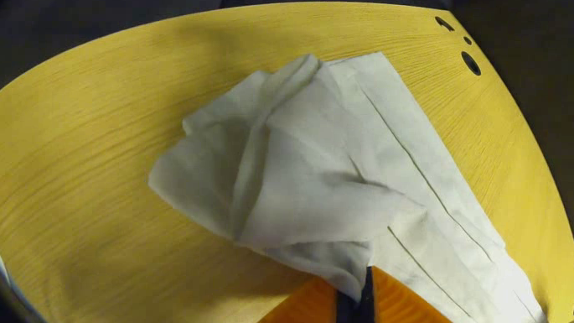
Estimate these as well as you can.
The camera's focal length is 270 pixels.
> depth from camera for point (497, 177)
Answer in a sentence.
The depth of point (497, 177) is 9.5 in.
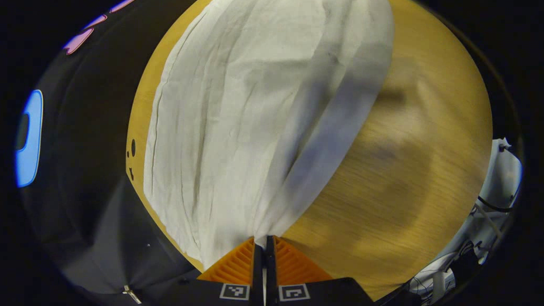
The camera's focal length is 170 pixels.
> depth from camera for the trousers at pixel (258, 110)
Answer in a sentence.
The depth of the trousers at pixel (258, 110) is 5.6 in.
